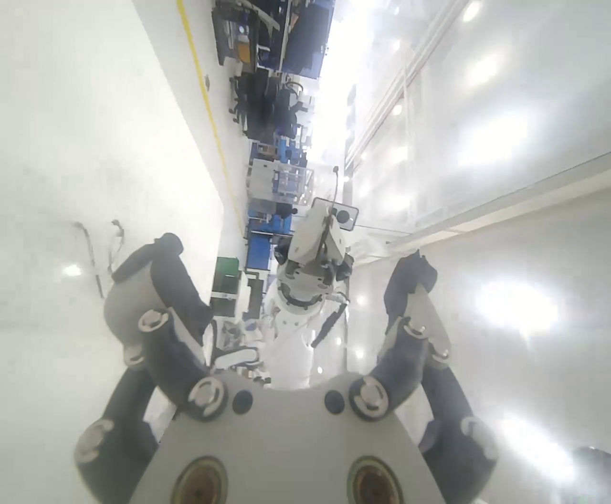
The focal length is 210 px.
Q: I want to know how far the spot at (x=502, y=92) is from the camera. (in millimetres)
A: 2313
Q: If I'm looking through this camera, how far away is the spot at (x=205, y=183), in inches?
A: 23
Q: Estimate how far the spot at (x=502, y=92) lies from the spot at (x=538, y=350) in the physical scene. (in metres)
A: 2.62
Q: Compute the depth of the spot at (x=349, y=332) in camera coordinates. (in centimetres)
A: 577
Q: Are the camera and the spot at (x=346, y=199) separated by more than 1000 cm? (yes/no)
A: no
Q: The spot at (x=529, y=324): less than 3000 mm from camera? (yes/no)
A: yes
